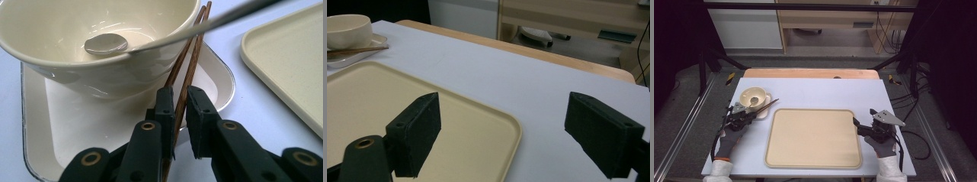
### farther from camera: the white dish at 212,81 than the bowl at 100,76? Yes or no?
yes

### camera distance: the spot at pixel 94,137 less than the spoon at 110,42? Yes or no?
yes

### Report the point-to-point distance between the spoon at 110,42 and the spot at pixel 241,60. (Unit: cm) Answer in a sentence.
From the spoon at 110,42 to the spot at pixel 241,60 it is 12.4 cm.

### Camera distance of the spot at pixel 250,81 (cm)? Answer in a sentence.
The distance from the camera to the spot at pixel 250,81 is 14.4 cm.

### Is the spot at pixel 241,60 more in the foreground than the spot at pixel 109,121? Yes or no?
no

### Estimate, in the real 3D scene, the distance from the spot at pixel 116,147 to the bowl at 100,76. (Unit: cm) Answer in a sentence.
The distance from the spot at pixel 116,147 to the bowl at 100,76 is 5.8 cm.

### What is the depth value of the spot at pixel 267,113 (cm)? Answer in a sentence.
The distance between the camera and the spot at pixel 267,113 comes out to 12.7 cm.

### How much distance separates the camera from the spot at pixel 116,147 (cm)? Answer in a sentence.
In this image, the depth of the spot at pixel 116,147 is roughly 11.5 cm.

